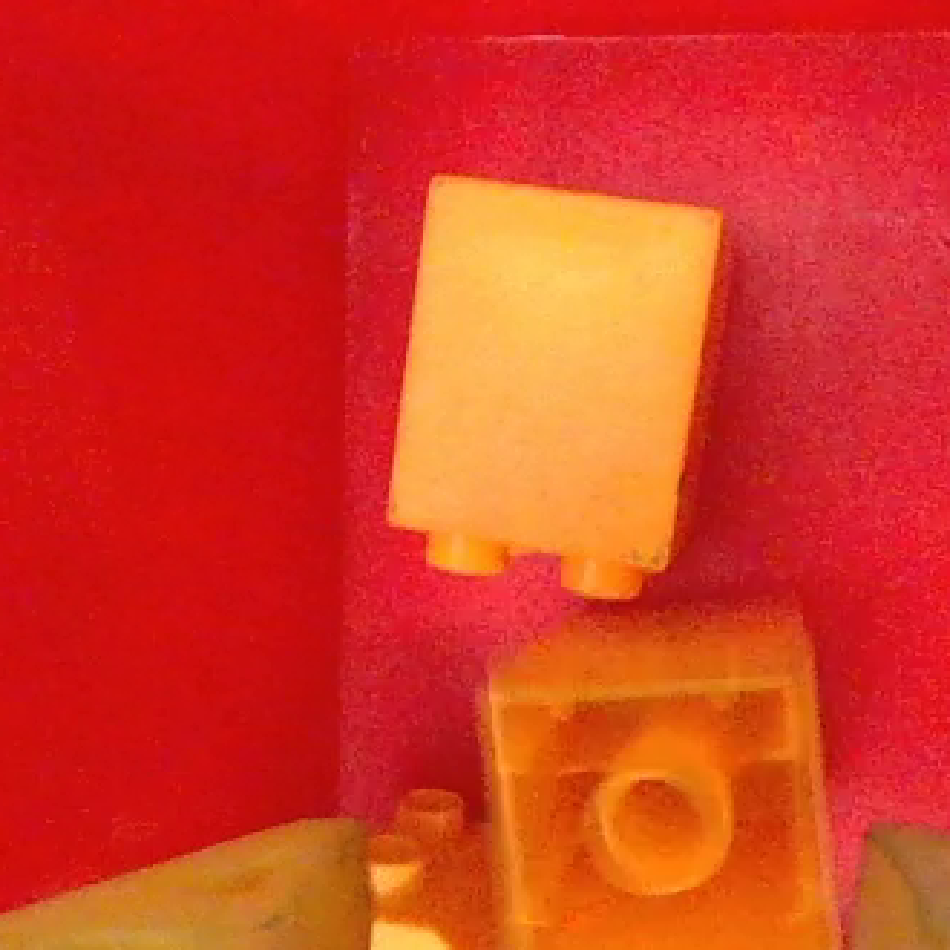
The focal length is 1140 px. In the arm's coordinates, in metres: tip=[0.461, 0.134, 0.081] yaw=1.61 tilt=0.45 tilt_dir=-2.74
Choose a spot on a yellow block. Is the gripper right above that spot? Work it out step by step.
Yellow block: pixel (663, 830)
Spot straight below the gripper: (653, 790)
Offset right in the image ~ 0.001 m
Offset up in the image ~ -0.005 m
Image right, in the arm's axes = (cos(yaw), sin(yaw)) = (cos(1.61), sin(1.61)) = (-0.039, 0.999)
Image up, in the arm's axes = (-sin(yaw), cos(yaw)) = (-0.999, -0.039)
Move = offset right * image right + offset up * image up = 0.001 * (-0.039, 0.999) + (-0.005) * (-0.999, -0.039) = (0.005, 0.001) m
New position = tip + move = (0.461, 0.134) + (0.005, 0.001) = (0.466, 0.135) m
Distance to move = sqrt(0.005**2 + 0.001**2) = 0.005 m
Lined up (within 0.02 m)? 0.005 < 0.02, so yes
